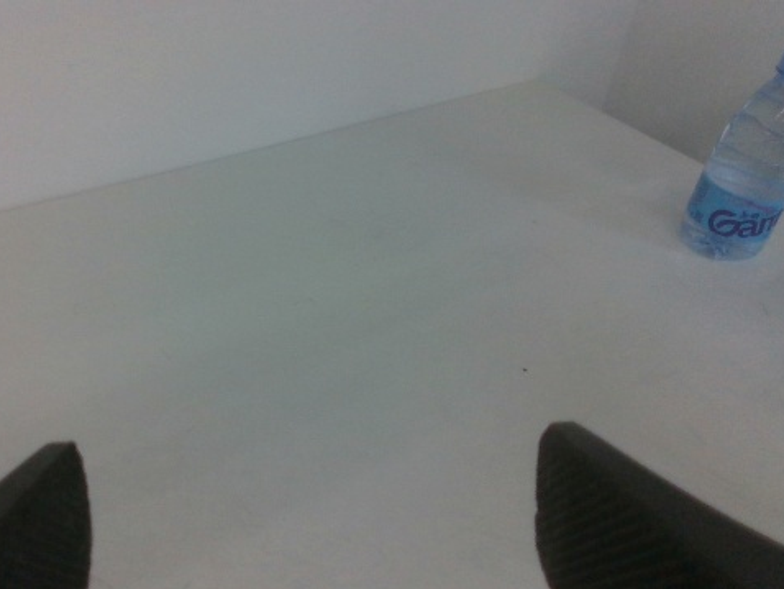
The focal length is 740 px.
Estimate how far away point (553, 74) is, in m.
0.892
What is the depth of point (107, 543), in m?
0.394
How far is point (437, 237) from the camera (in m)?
0.663
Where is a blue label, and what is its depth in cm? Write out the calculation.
Location: (740, 219)
Edges: (725, 236), (739, 198)
Apparent span = √((739 - 725)² + (236 - 198)²) = 40 px
True span ≈ 3.1 cm
Depth = focal length · true span / apparent span = 740 · 3.1 / 40 = 57.4 cm
